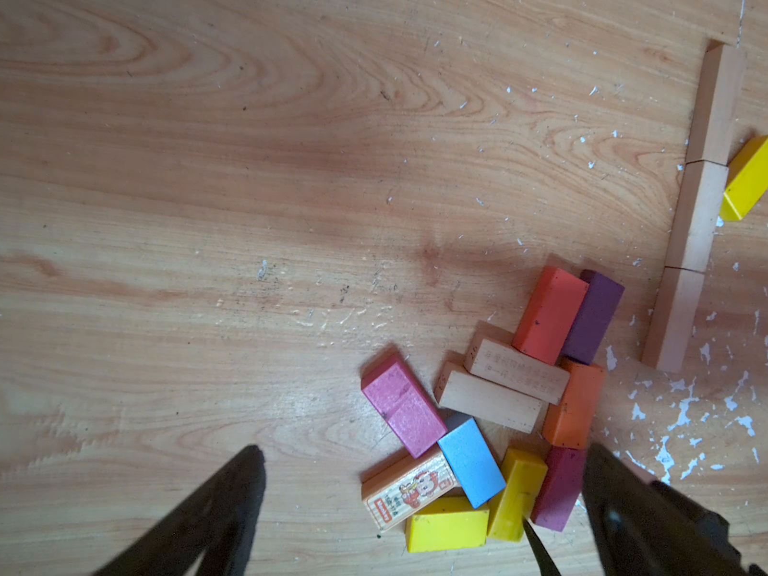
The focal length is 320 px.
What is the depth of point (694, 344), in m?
0.277
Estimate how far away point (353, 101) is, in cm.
19.4
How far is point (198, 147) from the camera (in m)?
0.179
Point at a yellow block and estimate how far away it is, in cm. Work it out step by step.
Pixel: (752, 177)
Endpoints: (729, 163), (764, 192)
Apparent size = √((764 − 729)² + (192 − 163)²) = 45 px
Actual size ≈ 3.5 cm
Distance = focal length × actual size ÷ apparent size = 320 × 3.5 ÷ 45 = 24.9 cm
